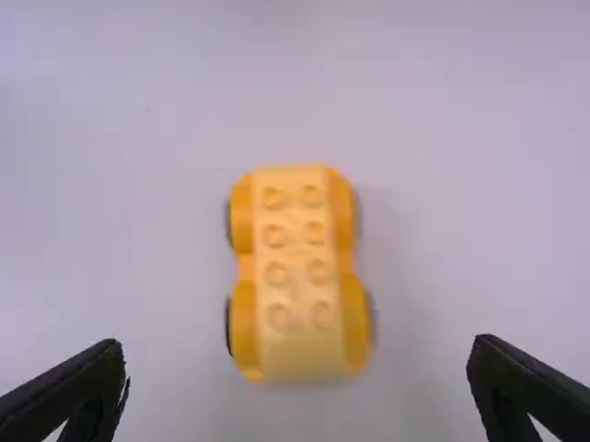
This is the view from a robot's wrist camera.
Let's figure out how wide the yellow car is. Give it in cm.

5.1

If I'm looking through this camera, how far away is the yellow car, in cm?

14.1

The yellow car — real length, in cm?

8.8

